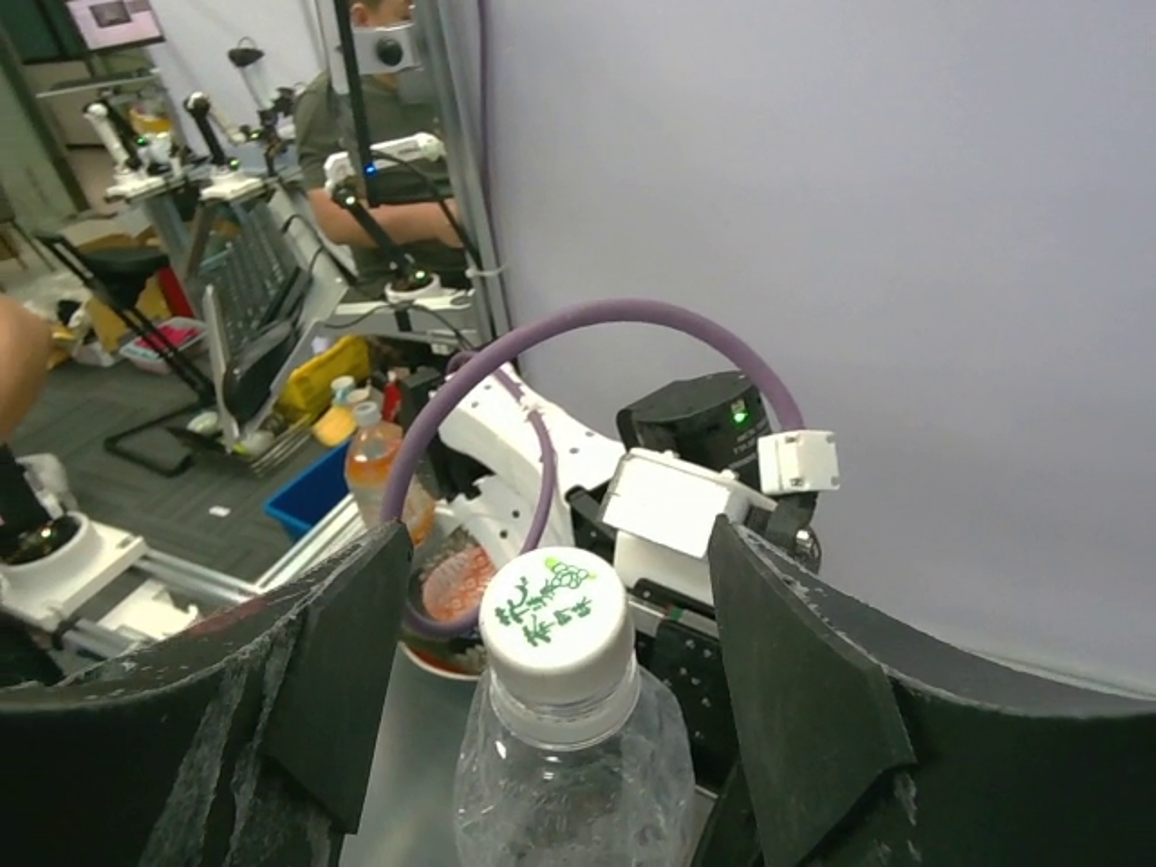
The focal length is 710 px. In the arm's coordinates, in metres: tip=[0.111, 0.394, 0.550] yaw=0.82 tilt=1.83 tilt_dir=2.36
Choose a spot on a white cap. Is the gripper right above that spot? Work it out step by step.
White cap: pixel (555, 624)
Where the gripper would land: (560, 536)
Error right in the image ≈ -0.001 m
Error up in the image ≈ -0.021 m
Image right, in the arm's axes = (cos(yaw), sin(yaw)) = (cos(0.82), sin(0.82)) = (0.682, 0.731)
Image up, in the arm's axes = (-sin(yaw), cos(yaw)) = (-0.731, 0.682)
Move = error right × image right + error up × image up = -0.001 × (0.682, 0.731) + (-0.021) × (-0.731, 0.682) = (0.015, -0.015) m
Target = tip + move = (0.111, 0.394) + (0.015, -0.015) = (0.126, 0.379) m
Distance to move = √(0.015² + (-0.015)²) = 0.021 m
Lined up (within 0.02 m)? 0.021 ≥ 0.02, so no
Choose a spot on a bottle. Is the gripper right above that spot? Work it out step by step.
Bottle: pixel (575, 775)
Where the gripper would land: (560, 536)
Error right in the image ≈ -0.002 m
Error up in the image ≈ -0.028 m
Image right, in the arm's axes = (cos(yaw), sin(yaw)) = (cos(0.82), sin(0.82)) = (0.682, 0.731)
Image up, in the arm's axes = (-sin(yaw), cos(yaw)) = (-0.731, 0.682)
Move = error right × image right + error up × image up = -0.002 × (0.682, 0.731) + (-0.028) × (-0.731, 0.682) = (0.019, -0.021) m
Target = tip + move = (0.111, 0.394) + (0.019, -0.021) = (0.130, 0.373) m
Distance to move = √(0.019² + (-0.021)²) = 0.028 m
Lined up (within 0.02 m)? 0.028 ≥ 0.02, so no
